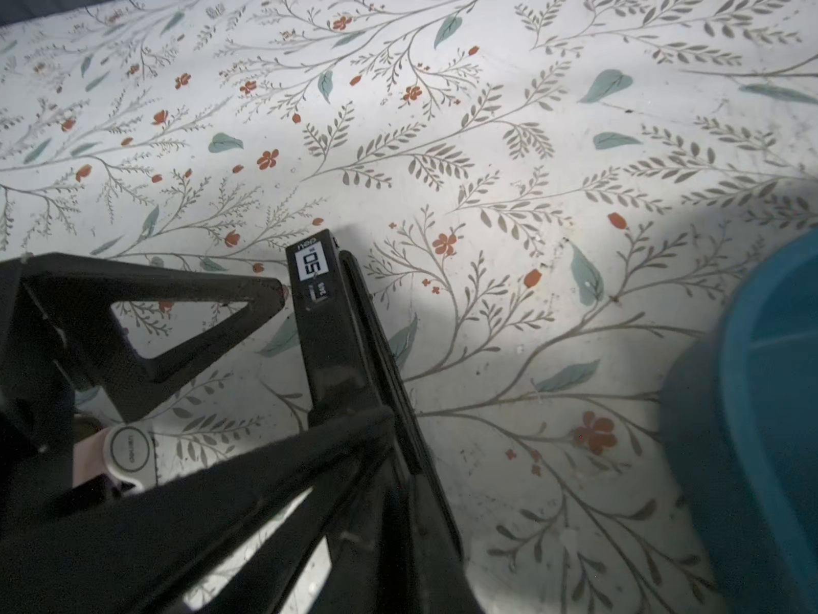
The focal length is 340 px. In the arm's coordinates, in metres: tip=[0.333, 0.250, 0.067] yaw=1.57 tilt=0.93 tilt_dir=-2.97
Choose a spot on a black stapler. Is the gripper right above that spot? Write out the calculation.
Black stapler: pixel (327, 339)
Where the gripper would land: (393, 495)
Error right in the image ≈ -0.030 m
Error up in the image ≈ 0.050 m
Image right, in the arm's axes = (cos(yaw), sin(yaw)) = (cos(1.57), sin(1.57)) = (0.001, 1.000)
Image up, in the arm's axes = (-sin(yaw), cos(yaw)) = (-1.000, 0.001)
Move = error right · image right + error up · image up = -0.030 · (0.001, 1.000) + 0.050 · (-1.000, 0.001) = (-0.050, -0.030) m
Target = tip + move = (0.333, 0.250) + (-0.050, -0.030) = (0.283, 0.220) m
Length of the move = √((-0.050)² + (-0.030)²) = 0.058 m
Lined up (within 0.02 m)? 0.058 ≥ 0.02, so no
